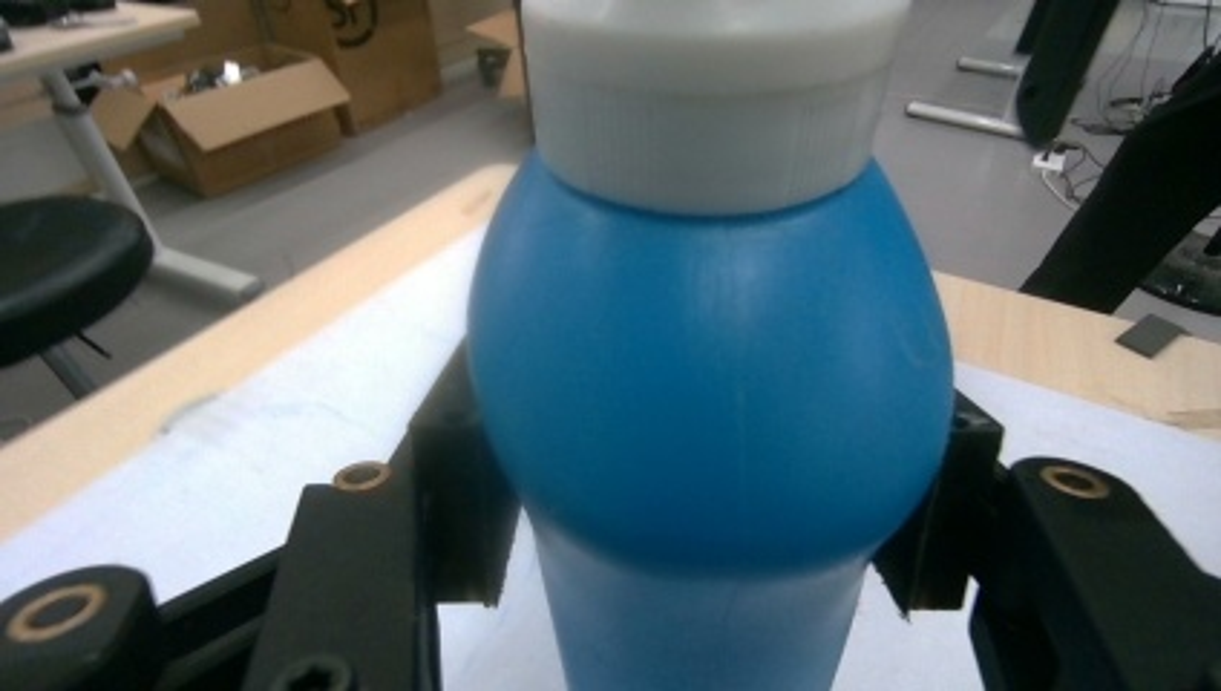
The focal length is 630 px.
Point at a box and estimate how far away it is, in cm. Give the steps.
Pixel: (223, 136)
Edges: (207, 57), (242, 182)
Apparent span = √((242 - 207)² + (182 - 57)²) = 130 px
Physical span ≈ 41.3 cm
Depth = focal length · physical span / apparent span = 630 · 41.3 / 130 = 200.1 cm
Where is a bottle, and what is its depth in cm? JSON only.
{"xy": [709, 341], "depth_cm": 5.5}
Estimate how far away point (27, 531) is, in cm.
26.6
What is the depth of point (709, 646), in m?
0.07
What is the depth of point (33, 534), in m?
0.26
